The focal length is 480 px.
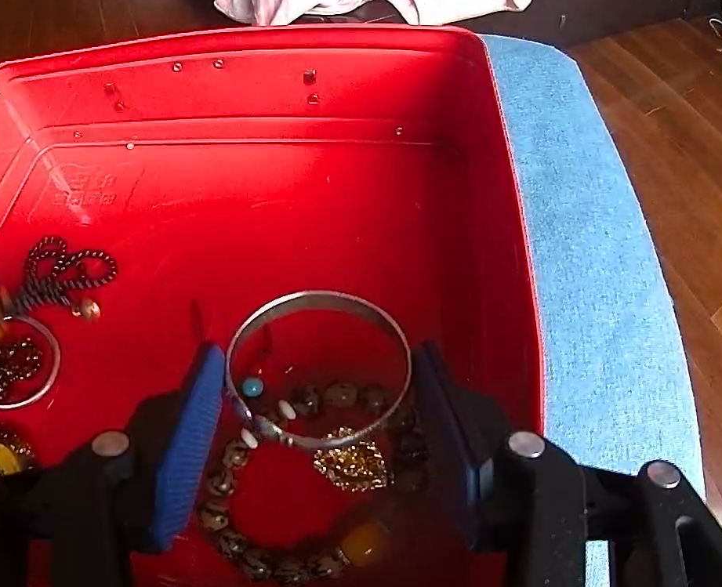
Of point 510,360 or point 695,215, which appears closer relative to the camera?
point 510,360

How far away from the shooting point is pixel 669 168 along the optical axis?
893mm

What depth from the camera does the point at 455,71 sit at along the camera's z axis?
0.575 feet

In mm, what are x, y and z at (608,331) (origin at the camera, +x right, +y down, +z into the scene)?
(102, 18, 180)

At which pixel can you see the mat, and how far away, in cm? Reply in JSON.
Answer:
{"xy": [591, 232], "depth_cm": 20.3}

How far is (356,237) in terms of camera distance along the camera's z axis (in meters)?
0.20

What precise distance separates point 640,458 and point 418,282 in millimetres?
116

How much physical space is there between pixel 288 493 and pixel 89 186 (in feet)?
0.60

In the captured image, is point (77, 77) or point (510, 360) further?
point (77, 77)

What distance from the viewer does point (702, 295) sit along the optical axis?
74.6 cm

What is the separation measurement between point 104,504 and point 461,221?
0.563 ft

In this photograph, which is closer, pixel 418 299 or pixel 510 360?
pixel 510 360

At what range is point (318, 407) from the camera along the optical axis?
0.536 ft

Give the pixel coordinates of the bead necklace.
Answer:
[67,273]

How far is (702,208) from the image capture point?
84.1 cm

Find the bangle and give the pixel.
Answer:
(317, 364)

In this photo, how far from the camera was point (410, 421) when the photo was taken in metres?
0.16

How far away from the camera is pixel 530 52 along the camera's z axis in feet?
0.89

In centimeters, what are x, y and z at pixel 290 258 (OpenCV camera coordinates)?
(-2.9, -1.5, 19.8)

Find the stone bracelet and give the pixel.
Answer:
[271,552]

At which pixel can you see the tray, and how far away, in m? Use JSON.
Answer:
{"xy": [513, 223], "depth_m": 0.124}

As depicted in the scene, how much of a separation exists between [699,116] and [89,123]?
4.416 feet
